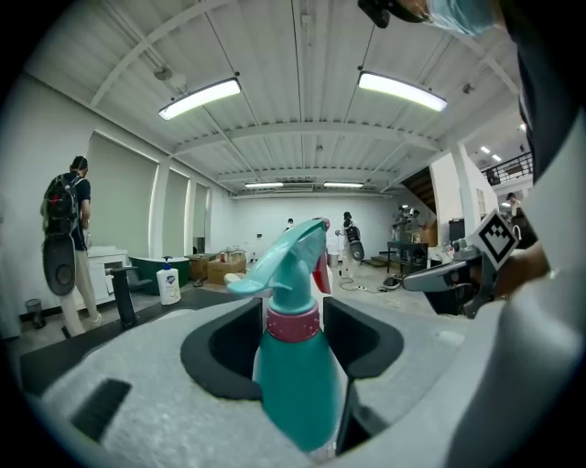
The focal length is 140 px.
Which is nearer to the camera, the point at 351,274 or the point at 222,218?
the point at 351,274

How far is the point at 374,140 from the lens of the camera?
7.473 ft

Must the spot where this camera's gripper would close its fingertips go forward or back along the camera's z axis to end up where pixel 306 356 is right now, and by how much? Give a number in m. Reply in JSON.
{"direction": "back", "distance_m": 0.042}

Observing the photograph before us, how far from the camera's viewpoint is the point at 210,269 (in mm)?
2661

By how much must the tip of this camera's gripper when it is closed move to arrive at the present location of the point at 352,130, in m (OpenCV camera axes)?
(0.994, -1.762, 1.800)

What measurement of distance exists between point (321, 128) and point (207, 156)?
8.952 feet

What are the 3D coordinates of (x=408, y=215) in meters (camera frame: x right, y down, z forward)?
(3.705, -0.526, 3.668)

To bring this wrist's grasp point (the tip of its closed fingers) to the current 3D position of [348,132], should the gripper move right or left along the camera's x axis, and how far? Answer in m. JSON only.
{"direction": "right", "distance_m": 0.907}

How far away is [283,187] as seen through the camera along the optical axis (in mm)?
4754

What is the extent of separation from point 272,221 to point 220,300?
4522 millimetres

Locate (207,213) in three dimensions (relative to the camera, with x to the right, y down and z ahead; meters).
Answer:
(-2.694, -0.572, 3.920)

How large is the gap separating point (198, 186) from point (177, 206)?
98.9 centimetres

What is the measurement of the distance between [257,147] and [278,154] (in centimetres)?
54.9

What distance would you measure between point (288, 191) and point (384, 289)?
4046 mm

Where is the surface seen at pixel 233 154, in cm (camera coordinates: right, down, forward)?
(-142.5, -184.4, 287.4)

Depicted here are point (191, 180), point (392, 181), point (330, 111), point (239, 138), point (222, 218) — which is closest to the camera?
point (330, 111)

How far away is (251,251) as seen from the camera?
196.44 inches

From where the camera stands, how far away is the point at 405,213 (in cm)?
379.6

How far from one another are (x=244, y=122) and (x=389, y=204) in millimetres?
5386

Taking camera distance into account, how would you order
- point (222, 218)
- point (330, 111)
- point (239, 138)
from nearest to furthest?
point (330, 111)
point (239, 138)
point (222, 218)

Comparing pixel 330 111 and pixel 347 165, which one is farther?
pixel 347 165

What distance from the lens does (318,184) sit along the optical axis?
173.76 inches

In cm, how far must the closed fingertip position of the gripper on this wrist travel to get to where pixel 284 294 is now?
3.9

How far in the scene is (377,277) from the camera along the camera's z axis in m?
3.044

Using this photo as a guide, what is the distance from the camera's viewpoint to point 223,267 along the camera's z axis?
265.5 centimetres

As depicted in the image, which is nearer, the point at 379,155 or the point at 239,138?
the point at 239,138

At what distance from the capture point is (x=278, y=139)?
2473mm
